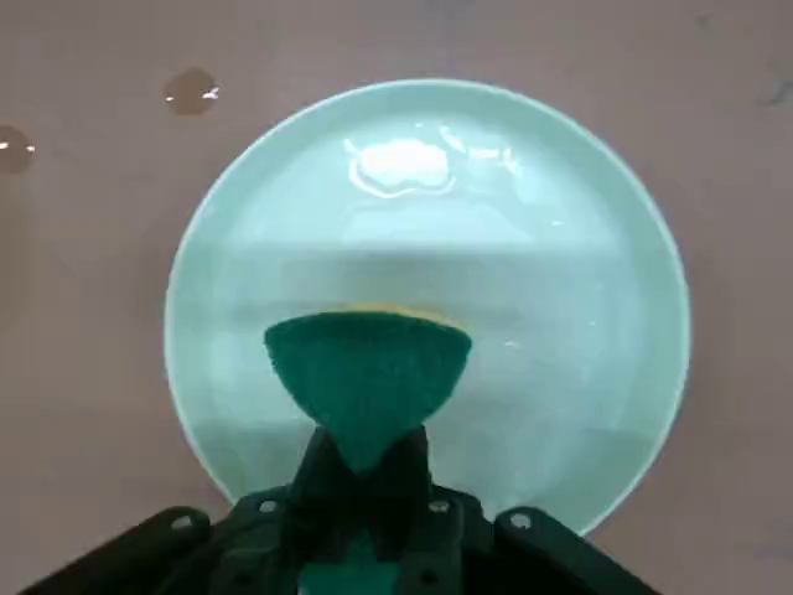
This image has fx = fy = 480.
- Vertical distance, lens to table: 18.0 centimetres
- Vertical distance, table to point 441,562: 10.7 centimetres
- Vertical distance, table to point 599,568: 10.5 centimetres
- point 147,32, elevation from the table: 0.0 centimetres
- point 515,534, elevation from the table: 9.6 centimetres
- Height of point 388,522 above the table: 8.2 centimetres
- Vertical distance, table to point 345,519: 8.3 centimetres
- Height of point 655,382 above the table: 1.5 centimetres
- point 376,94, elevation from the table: 1.8 centimetres
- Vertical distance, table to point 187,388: 1.7 centimetres
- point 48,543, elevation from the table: 0.0 centimetres
